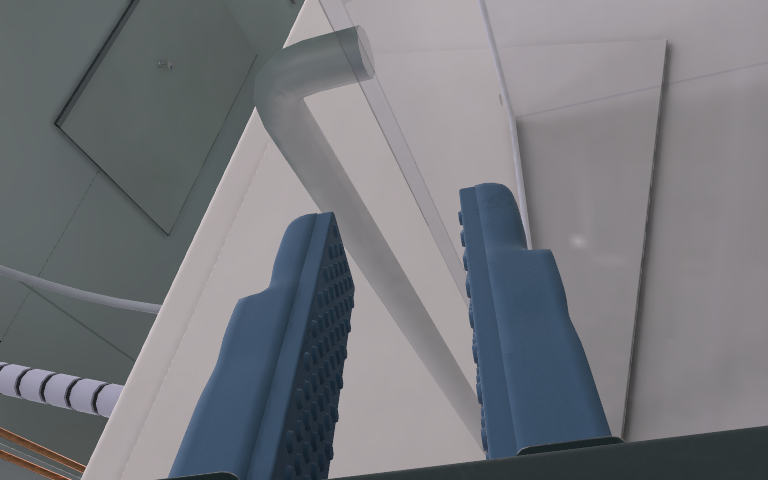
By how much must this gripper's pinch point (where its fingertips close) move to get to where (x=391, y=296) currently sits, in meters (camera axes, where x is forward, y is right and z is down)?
(0.126, -0.002, 0.022)

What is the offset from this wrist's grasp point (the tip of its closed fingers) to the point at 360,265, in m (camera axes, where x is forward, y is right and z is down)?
(0.110, -0.013, 0.009)

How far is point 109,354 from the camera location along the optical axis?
9.095 feet

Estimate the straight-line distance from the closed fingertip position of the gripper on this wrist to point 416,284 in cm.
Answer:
44.5

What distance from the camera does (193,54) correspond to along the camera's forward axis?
3094 mm

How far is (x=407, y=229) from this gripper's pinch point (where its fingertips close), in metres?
0.477

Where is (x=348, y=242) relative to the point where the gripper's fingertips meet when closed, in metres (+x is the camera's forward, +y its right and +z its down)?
(0.096, -0.017, 0.001)

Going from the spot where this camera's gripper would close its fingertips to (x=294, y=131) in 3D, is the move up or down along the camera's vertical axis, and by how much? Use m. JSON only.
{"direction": "up", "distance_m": 0.031}

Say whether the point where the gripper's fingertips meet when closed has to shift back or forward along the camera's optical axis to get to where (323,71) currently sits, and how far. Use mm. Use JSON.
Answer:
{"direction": "forward", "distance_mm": 32}

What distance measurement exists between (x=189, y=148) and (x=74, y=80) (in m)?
0.639

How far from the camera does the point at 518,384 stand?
0.090 metres

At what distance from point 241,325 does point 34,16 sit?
2.643 metres

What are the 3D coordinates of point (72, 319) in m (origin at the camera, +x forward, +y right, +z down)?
(2.600, -1.126, 0.287)

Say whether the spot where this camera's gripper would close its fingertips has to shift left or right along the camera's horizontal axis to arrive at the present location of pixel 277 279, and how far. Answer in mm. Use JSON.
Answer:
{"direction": "left", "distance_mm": 24}

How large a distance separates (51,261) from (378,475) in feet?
8.846

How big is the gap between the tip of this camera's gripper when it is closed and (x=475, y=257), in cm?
3.4

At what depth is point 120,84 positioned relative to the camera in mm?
2726

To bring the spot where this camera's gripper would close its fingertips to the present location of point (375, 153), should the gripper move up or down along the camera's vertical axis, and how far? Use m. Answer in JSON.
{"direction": "up", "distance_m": 0.083}

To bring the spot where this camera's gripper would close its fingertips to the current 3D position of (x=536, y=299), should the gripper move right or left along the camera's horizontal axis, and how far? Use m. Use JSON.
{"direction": "right", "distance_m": 0.018}

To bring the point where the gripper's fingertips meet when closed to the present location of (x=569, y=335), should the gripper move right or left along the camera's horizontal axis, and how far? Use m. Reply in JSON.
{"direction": "right", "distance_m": 0.021}
